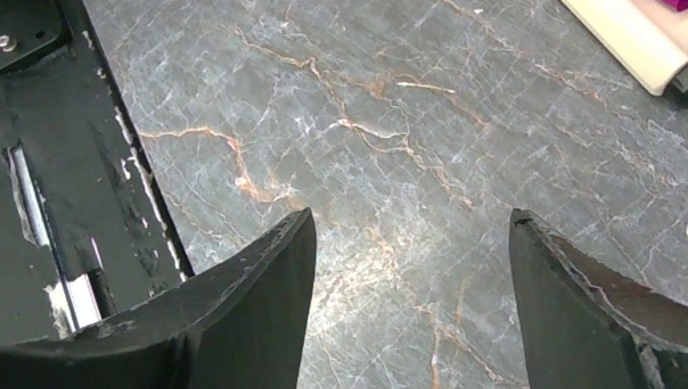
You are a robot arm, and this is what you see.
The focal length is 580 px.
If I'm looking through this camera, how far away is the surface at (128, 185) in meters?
0.345

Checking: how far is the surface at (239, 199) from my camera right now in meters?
0.325

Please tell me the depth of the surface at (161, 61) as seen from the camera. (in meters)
0.373

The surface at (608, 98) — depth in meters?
0.291

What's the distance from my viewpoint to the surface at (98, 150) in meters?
0.358

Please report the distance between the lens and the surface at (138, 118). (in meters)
0.361

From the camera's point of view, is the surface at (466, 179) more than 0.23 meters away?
yep

